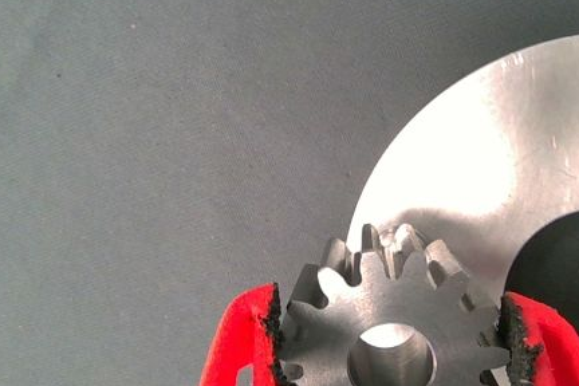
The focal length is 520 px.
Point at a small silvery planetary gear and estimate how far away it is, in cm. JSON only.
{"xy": [390, 357], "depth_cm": 10.1}
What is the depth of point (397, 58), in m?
0.141
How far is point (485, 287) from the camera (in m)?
0.136
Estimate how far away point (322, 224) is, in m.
0.149
